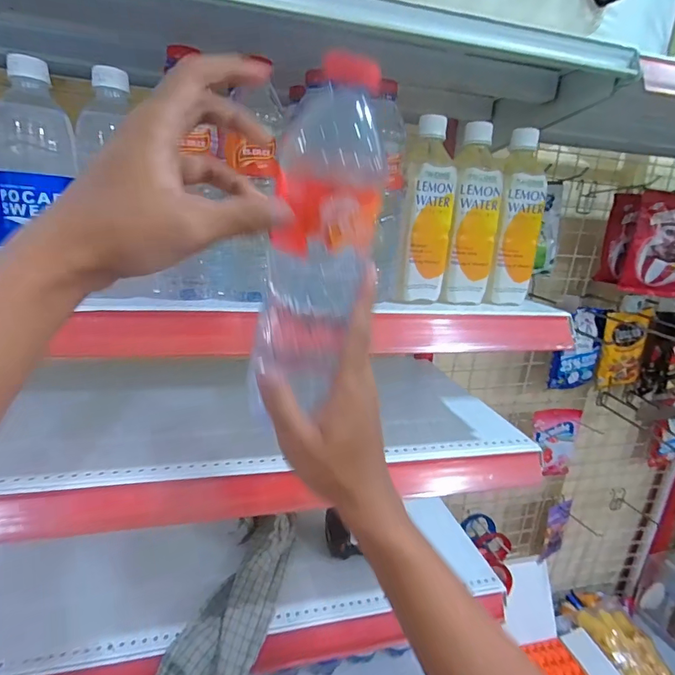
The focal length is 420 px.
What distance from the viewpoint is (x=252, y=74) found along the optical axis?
0.777 feet

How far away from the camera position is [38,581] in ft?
1.86

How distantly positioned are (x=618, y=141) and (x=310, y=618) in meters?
1.00

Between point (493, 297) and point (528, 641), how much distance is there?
1.14 meters

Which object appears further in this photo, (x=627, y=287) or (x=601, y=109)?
(x=627, y=287)

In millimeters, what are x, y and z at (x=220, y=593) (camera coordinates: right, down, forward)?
(-158, 345, 574)

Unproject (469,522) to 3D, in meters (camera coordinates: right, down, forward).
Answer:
(0.337, 0.472, 1.089)

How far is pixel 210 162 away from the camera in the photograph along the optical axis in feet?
0.90

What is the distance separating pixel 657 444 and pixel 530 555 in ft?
1.51

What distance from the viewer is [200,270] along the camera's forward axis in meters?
0.44

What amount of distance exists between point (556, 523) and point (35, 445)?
125.3 cm

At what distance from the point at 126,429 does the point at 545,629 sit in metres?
1.27

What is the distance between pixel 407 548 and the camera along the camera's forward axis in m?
0.29

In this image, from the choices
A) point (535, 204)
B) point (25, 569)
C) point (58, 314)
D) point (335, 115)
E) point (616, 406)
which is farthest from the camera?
point (616, 406)

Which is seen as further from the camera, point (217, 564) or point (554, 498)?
point (554, 498)

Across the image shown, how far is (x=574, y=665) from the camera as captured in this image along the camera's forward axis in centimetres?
108.0

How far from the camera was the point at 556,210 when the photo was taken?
33.48 inches

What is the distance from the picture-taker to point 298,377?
0.27m

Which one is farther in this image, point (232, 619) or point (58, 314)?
point (232, 619)

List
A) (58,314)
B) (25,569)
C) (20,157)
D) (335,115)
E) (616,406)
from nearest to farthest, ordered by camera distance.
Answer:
(58,314) → (335,115) → (20,157) → (25,569) → (616,406)

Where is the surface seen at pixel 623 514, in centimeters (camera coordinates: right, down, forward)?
(84.4, 52.3, 126.1)

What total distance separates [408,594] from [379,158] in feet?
0.91

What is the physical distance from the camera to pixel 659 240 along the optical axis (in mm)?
839
